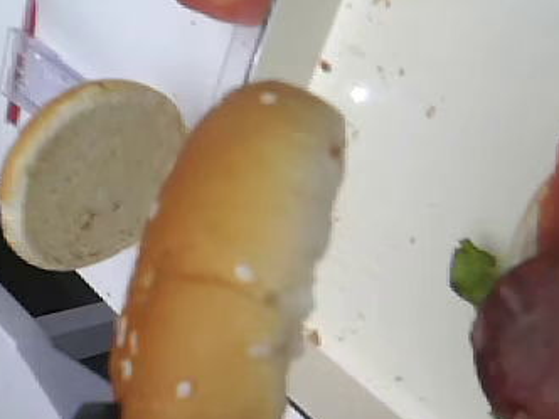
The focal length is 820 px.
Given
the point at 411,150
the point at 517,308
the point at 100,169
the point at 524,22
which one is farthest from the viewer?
the point at 100,169

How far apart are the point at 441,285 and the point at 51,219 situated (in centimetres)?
14.6

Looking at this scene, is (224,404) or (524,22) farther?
(524,22)

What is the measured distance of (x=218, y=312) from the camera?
9.7cm

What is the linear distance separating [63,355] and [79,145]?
0.189 m

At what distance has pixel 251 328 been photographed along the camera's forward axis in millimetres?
96

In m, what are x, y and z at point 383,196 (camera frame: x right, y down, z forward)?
(0.035, -0.005, 0.290)

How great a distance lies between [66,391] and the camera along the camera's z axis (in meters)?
0.448

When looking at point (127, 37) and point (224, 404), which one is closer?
point (224, 404)

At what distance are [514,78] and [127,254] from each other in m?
0.206

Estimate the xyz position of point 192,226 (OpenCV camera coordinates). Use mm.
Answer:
(-11, 2, 103)

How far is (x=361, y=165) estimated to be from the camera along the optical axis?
0.967ft

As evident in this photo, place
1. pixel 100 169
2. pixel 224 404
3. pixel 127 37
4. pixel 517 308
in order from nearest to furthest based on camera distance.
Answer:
pixel 224 404, pixel 517 308, pixel 100 169, pixel 127 37

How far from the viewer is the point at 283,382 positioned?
0.100 meters

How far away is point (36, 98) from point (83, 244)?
119 mm

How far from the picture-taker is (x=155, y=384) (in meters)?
0.099

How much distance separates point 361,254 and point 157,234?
0.646ft

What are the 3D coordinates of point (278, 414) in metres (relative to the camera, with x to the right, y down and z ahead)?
(0.000, 0.025, 0.100)

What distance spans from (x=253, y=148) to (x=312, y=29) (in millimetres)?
197

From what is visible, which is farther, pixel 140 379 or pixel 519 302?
pixel 519 302

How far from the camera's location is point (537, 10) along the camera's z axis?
25.0cm

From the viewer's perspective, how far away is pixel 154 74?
0.363 meters

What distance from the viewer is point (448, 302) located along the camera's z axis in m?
0.278
